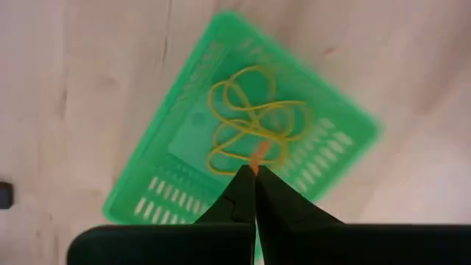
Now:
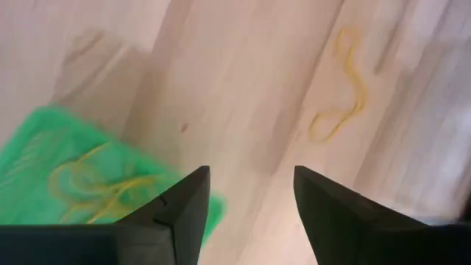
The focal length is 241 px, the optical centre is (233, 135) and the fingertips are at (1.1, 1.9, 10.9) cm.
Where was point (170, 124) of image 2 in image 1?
[313, 47]
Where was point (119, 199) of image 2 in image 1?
[260, 122]
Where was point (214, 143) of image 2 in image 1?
[355, 70]
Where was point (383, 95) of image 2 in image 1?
out of view
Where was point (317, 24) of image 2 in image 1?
out of view
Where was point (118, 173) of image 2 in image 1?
[261, 95]
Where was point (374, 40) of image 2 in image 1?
out of view
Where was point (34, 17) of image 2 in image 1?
out of view
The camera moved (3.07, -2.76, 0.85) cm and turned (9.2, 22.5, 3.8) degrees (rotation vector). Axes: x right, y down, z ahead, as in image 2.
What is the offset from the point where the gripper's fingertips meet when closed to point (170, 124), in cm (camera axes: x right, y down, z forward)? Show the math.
Match in image 1: (313, 47)
Lens distortion: small
Corrected for the turn = (313, 47) rotated by (-9.2, -22.5, -3.8) degrees = (210, 90)
Parallax in x = 210 - 170 = 40 px
Pixels from centre = 210 - 233 = -23 px
Depth = (focal length × move right - pixels from centre × move ahead) / parallax = (241 × 3.07 - (-23) × 0.85) / 40 = (739.87 - (-19.55)) / 40 = 759.42 / 40 = 19.0 cm
Right of the camera = (x - centre x) × depth / focal length = (170 - 233) × 19.0 / 241 = -5.0 cm
Down from the camera = (y - centre y) × depth / focal length = (124 - 135) × 19.0 / 241 = -0.9 cm
From the fingertips = (right, down, depth) - fingertips = (-5.0, -0.9, 19.0) - (1.1, 1.9, 10.9) = (-6.1, -2.8, 8.1) cm
Between the fingers? no
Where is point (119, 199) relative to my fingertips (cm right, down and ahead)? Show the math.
Match in image 1: (260, 122)
Lens distortion: small
Corrected for the turn = (260, 122) rotated by (-9.2, -22.5, -3.8) degrees = (164, 163)
Parallax in x = 164 - 119 = 45 px
Pixels from centre = 164 - 233 = -69 px
Depth = (focal length × move right - pixels from centre × move ahead) / parallax = (241 × 3.07 - (-69) × 0.85) / 45 = (739.87 - (-58.65)) / 45 = 798.52 / 45 = 17.7 cm
Right of the camera = (x - centre x) × depth / focal length = (119 - 233) × 17.7 / 241 = -8.4 cm
Down from the camera = (y - centre y) × depth / focal length = (199 - 135) × 17.7 / 241 = 4.7 cm
From the fingertips = (right, down, depth) - fingertips = (-8.4, 4.7, 17.7) - (1.1, 1.9, 10.9) = (-9.5, 2.8, 6.8) cm
Between the fingers? no
